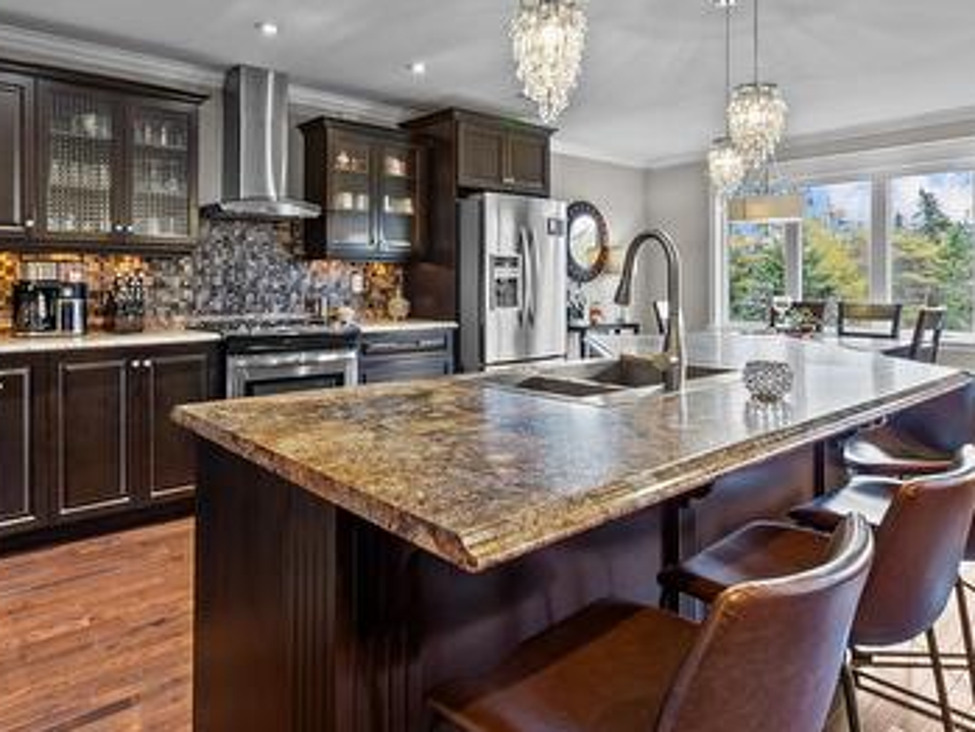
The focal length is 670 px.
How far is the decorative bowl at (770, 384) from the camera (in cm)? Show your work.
Edge pixels: (742, 379), (793, 379)
True size ≈ 12.5 cm
Size in the image = 793 - 742 = 51 px
Distance from the camera = focal length · true size / size in the image = 670 · 12.5 / 51 = 164.2 cm
